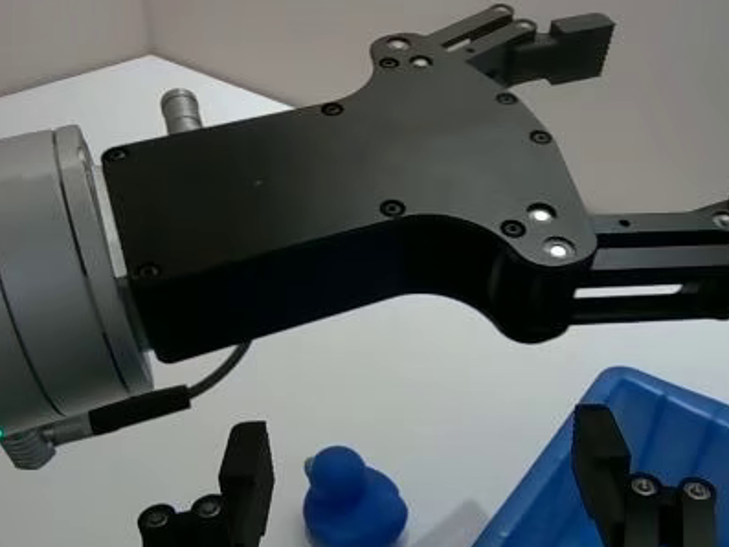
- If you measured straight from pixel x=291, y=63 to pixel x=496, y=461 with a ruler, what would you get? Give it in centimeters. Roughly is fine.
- 54 cm.
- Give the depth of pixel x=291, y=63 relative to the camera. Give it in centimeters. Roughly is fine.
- 79 cm.
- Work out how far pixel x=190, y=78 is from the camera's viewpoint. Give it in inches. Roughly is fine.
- 34 in.
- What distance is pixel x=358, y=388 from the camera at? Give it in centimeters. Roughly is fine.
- 45 cm.
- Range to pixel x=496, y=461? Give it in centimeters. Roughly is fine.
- 40 cm.
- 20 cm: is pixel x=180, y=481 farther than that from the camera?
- Yes.
